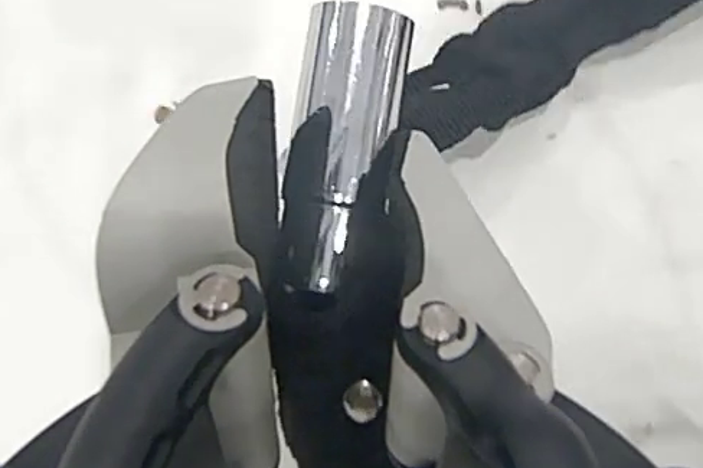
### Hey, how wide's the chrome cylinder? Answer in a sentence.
It measures about 1.5 centimeters.

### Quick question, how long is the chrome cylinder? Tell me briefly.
Roughly 5.3 centimeters at its longest.

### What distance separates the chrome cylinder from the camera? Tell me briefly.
12.3 centimeters or so.

